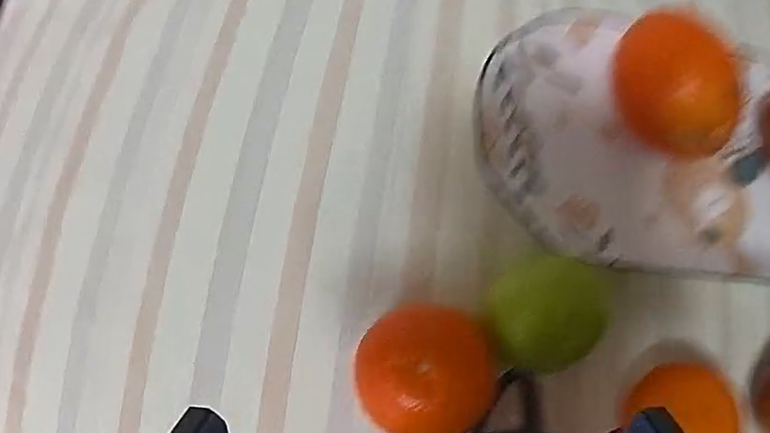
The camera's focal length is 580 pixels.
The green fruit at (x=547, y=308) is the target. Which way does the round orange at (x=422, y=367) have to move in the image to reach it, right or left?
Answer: right
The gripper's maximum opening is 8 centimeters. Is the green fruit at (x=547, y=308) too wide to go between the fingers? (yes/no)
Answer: no
